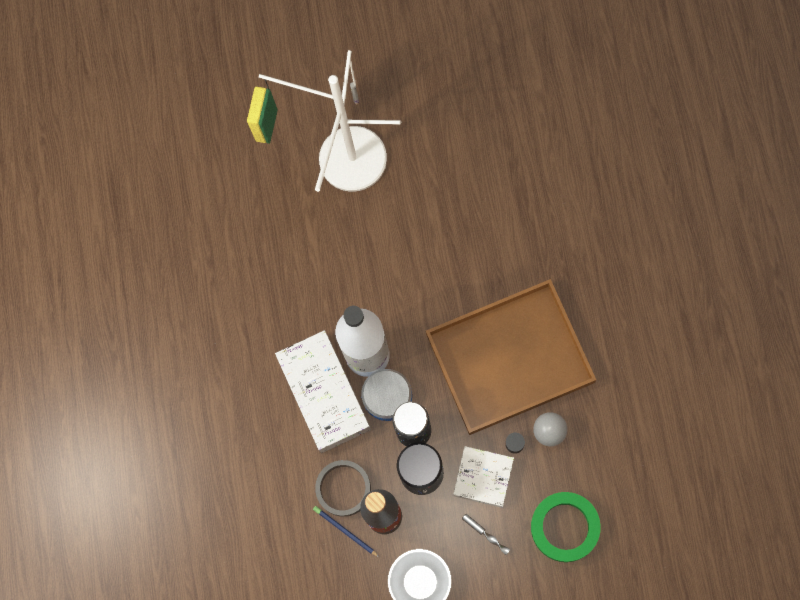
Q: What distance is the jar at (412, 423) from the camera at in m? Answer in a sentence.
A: I'd say 2.36 meters.
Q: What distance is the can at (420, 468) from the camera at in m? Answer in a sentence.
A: I'd say 2.36 meters.
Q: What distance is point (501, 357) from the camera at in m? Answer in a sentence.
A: I'd say 2.51 meters.
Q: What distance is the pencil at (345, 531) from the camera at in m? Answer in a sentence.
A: I'd say 2.45 meters.
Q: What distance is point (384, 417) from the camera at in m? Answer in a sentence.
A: I'd say 2.47 meters.
